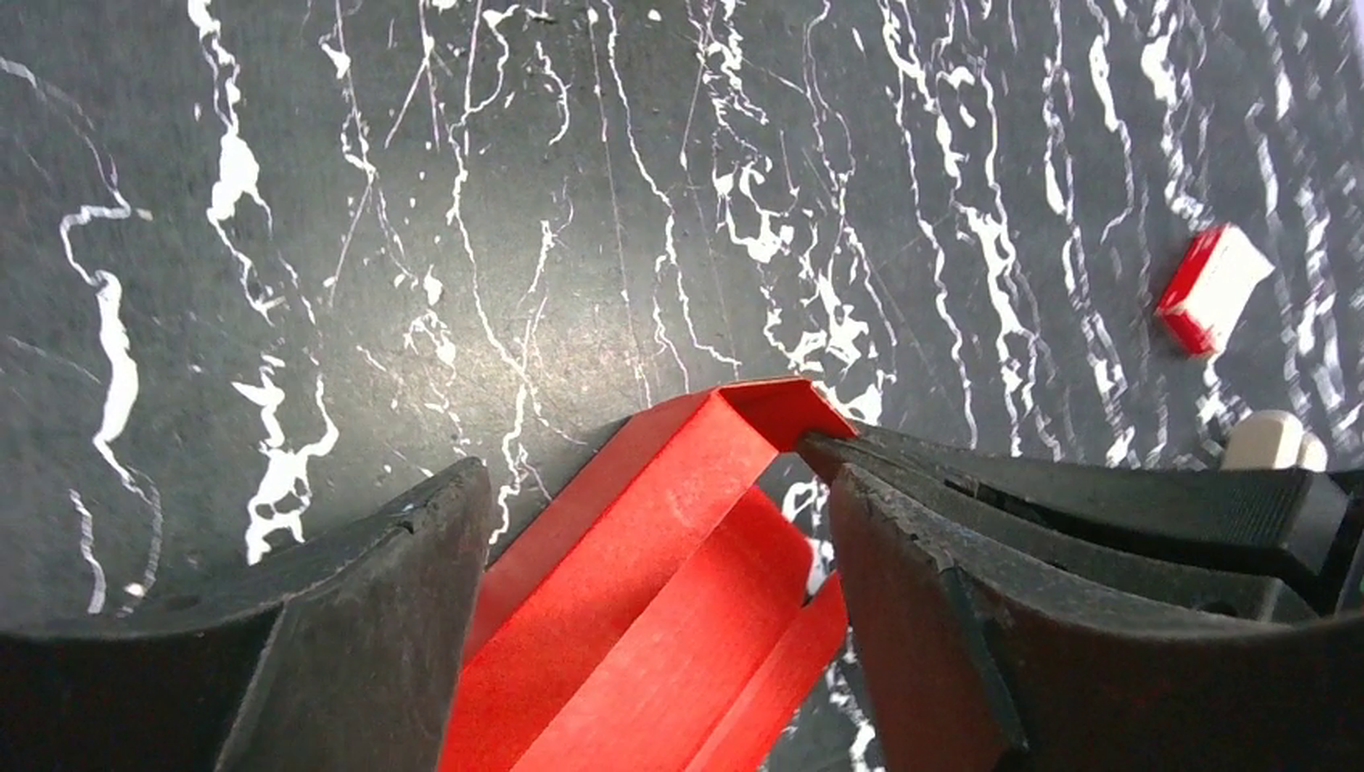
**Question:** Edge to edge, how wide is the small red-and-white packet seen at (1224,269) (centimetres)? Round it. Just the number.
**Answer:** 4

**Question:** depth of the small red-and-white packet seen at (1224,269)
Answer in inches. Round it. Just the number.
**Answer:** 15

